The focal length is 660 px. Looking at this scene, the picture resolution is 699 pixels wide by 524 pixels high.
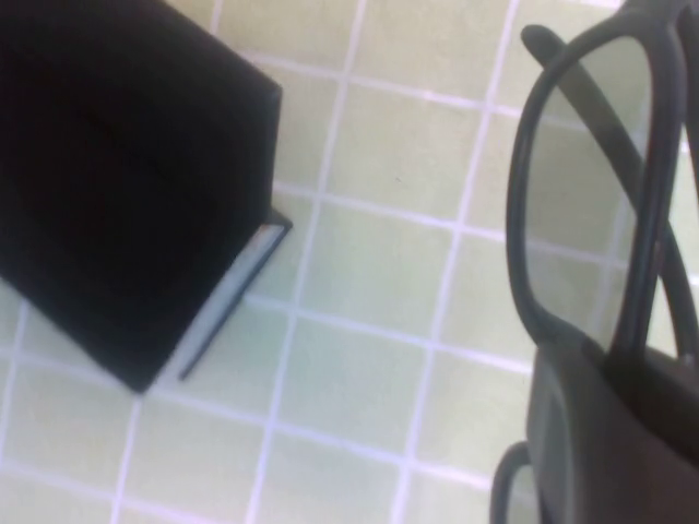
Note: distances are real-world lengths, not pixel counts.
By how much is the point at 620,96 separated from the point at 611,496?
0.18 meters

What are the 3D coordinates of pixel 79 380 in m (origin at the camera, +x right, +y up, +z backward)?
(-0.097, -0.038, -0.241)

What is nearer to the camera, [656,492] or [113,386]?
[656,492]

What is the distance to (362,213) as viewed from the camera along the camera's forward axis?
0.23 m

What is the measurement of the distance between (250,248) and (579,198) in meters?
0.11

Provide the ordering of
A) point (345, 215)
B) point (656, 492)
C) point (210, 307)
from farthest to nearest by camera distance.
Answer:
point (345, 215) > point (210, 307) > point (656, 492)

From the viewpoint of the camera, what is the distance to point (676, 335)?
0.701 feet

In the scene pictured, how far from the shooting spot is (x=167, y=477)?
23.8 cm

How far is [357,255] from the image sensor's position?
0.23 metres

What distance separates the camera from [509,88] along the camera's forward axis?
8.65 inches

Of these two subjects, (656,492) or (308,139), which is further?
(308,139)

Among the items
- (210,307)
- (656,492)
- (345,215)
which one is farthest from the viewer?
(345,215)

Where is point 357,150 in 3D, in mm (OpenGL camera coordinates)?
(4, 43, -227)

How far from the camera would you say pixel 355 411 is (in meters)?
0.23

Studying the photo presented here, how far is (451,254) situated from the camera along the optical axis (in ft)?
0.73

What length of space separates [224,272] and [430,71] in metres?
0.10

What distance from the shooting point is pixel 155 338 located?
0.20 metres

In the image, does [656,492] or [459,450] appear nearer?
[656,492]

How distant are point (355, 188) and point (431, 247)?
0.109 feet

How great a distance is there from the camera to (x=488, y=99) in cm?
22.1

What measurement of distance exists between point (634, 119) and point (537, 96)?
0.03 m

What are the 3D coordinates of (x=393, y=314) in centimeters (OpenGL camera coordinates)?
(1.6, -1.3, -22.6)
